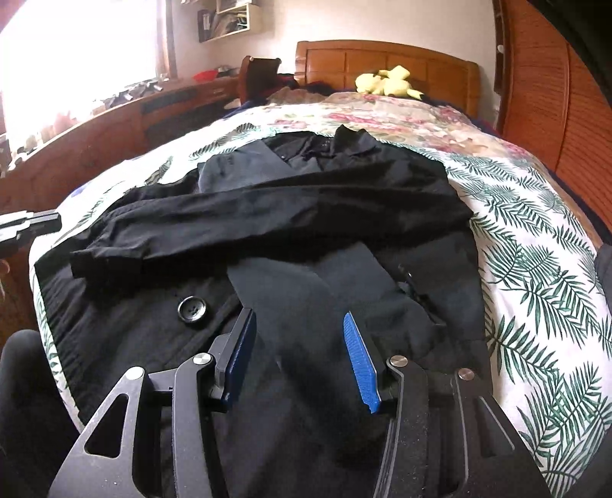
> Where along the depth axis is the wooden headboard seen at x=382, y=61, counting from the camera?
I'd say 1.248 meters.
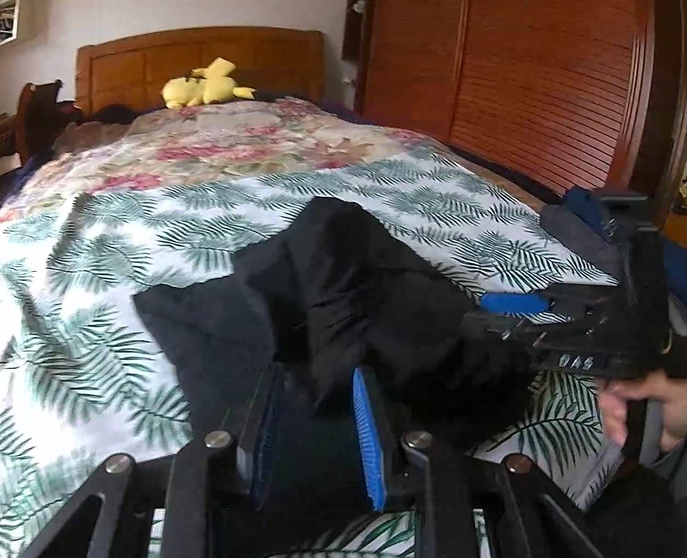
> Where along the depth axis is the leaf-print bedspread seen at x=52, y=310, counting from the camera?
I'd say 0.289 meters.
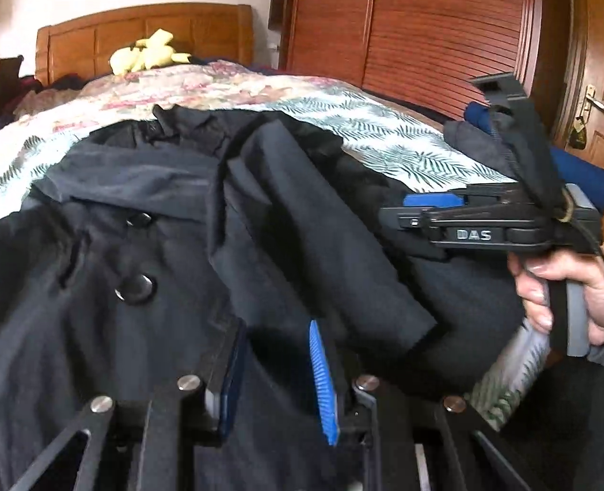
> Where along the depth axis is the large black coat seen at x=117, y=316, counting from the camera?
I'd say 0.140 meters.
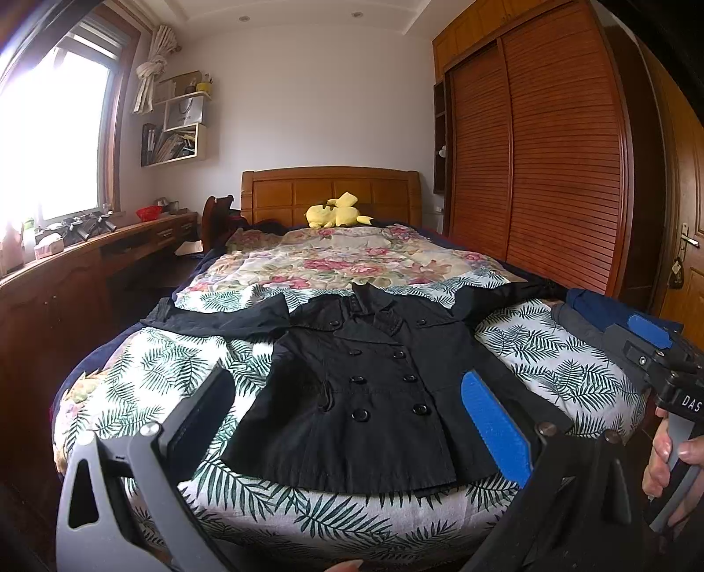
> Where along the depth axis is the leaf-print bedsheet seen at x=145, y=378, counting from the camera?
I'd say 0.411 meters.
